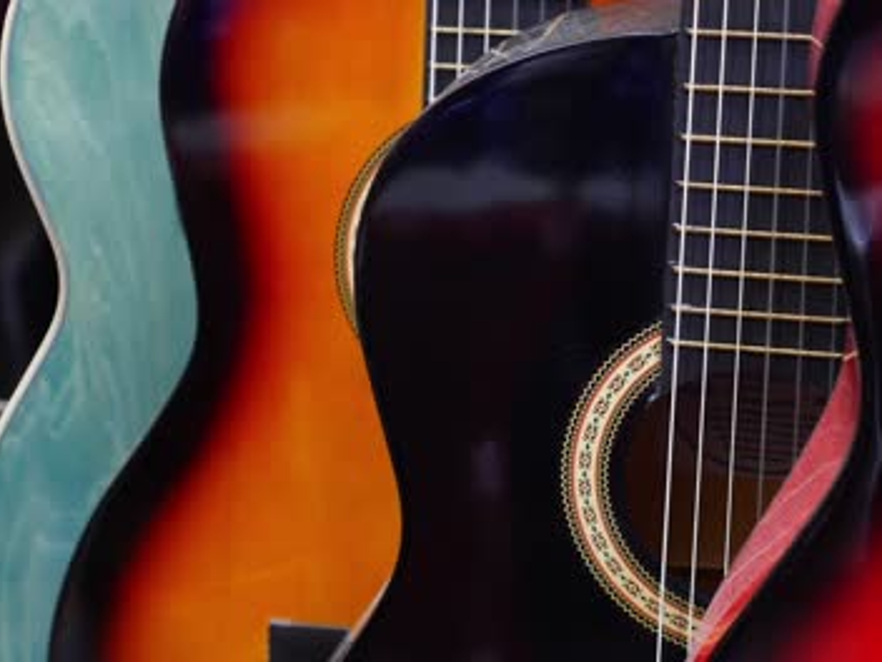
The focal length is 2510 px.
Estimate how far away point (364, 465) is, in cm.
102.7
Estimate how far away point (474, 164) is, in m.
0.86
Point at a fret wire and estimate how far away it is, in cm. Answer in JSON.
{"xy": [757, 277], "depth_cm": 84.8}
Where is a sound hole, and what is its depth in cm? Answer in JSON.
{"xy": [717, 465], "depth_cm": 89.4}
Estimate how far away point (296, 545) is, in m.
1.04
